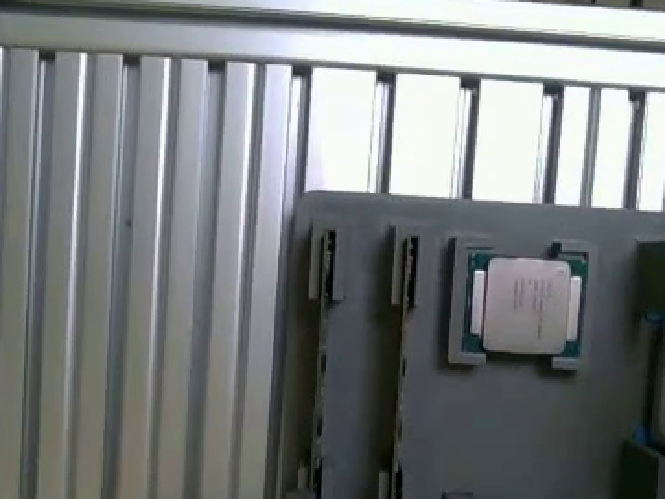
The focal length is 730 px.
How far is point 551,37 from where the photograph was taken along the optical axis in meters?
0.354

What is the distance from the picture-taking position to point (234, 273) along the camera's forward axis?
34.6 centimetres

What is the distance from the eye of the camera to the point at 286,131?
0.349m

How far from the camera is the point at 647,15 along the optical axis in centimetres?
35.2

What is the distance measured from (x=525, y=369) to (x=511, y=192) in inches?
3.30

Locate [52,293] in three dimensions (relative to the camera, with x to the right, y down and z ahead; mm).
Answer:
(-134, 21, 345)

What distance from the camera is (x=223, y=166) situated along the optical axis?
13.72 inches

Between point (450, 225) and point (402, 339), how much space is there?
6.2 cm

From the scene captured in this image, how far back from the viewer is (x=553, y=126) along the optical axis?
35.4cm

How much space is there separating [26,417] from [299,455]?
5.30 inches

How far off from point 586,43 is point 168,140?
204mm

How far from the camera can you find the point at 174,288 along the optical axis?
1.135 ft

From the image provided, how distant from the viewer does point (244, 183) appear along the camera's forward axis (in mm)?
349

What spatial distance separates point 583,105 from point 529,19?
1.87 inches

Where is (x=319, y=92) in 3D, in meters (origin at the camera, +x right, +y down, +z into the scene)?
(-0.006, -0.073, 0.349)

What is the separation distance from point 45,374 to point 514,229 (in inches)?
9.21

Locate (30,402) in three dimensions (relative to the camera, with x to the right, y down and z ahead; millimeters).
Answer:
(-148, 75, 346)

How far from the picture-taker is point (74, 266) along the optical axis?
348mm
